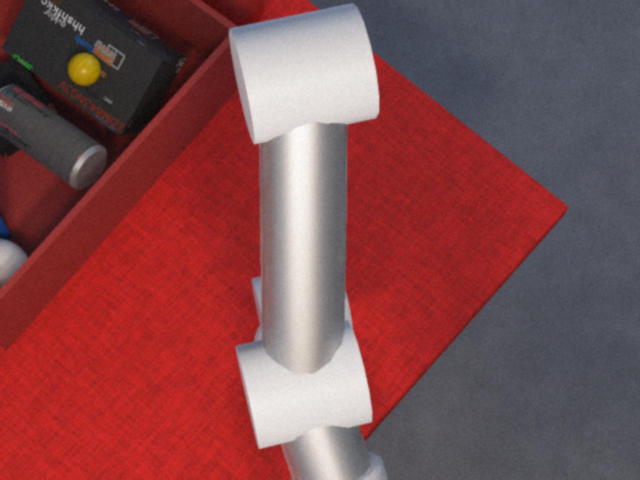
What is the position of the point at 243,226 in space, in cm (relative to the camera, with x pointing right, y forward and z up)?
(-8.3, 153.5, 1.5)

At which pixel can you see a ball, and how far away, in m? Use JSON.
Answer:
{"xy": [84, 69], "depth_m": 1.477}

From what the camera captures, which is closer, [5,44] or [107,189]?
[107,189]

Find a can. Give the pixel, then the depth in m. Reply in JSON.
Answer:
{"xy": [50, 138], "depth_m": 1.459}

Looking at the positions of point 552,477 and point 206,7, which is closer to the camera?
point 206,7

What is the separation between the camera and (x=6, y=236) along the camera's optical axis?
4.946 feet

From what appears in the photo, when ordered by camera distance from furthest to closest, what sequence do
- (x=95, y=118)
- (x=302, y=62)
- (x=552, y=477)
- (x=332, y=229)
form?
(x=552, y=477) > (x=95, y=118) > (x=332, y=229) > (x=302, y=62)

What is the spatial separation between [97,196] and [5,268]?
123 millimetres

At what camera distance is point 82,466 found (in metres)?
1.444

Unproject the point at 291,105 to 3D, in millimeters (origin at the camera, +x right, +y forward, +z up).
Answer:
(-17, 865, 82)

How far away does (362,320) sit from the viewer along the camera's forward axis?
150.3 cm

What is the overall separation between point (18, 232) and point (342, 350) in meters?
0.667

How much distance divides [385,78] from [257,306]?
1.266 feet

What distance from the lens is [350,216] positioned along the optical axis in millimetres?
1542

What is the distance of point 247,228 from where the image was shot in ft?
5.035

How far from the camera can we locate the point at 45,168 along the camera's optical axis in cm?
155.0

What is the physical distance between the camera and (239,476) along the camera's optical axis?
1.444 m

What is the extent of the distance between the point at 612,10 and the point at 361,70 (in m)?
1.621

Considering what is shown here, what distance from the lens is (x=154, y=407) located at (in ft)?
4.811
